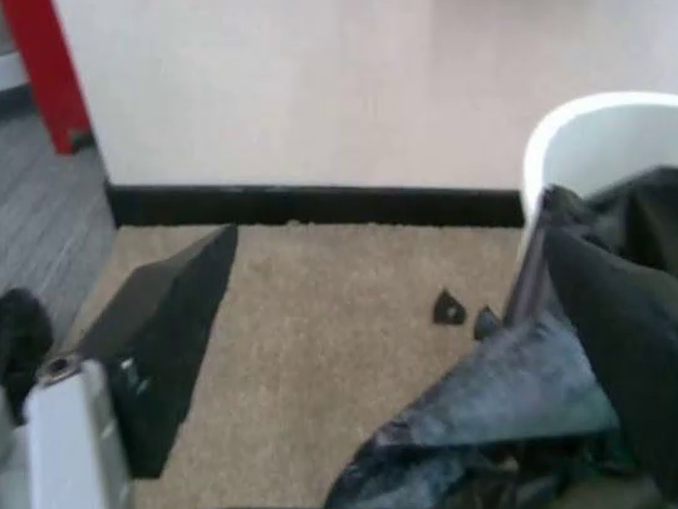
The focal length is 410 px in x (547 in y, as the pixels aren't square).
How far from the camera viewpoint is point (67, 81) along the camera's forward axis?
0.69 meters

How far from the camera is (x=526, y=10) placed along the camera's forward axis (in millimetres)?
481

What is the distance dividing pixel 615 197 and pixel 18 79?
983 mm

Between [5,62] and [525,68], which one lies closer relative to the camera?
[525,68]

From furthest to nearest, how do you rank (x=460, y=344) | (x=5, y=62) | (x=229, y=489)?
(x=5, y=62)
(x=460, y=344)
(x=229, y=489)

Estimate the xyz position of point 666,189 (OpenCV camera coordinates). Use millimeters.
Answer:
(152, -23, 180)

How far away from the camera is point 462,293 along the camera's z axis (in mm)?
556

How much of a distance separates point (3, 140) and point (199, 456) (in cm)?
68.9

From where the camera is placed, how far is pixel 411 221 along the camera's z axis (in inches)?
24.75

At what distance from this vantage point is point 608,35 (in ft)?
1.62

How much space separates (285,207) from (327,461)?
30.0cm

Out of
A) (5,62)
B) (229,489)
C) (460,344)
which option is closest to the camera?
(229,489)

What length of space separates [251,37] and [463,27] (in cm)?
26.3

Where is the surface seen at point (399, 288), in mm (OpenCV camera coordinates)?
(85, 35, 561)

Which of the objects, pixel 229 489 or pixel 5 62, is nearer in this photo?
pixel 229 489

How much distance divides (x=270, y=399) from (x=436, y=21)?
0.39 metres

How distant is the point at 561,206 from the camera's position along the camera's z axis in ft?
0.67

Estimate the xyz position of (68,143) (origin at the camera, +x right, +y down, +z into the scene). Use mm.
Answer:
(-492, -151, 752)

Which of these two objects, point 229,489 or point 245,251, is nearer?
point 229,489

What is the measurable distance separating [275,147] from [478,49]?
0.29 m

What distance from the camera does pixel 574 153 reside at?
300 millimetres

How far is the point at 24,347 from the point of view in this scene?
42.4 cm

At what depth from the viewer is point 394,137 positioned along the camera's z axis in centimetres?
56.6
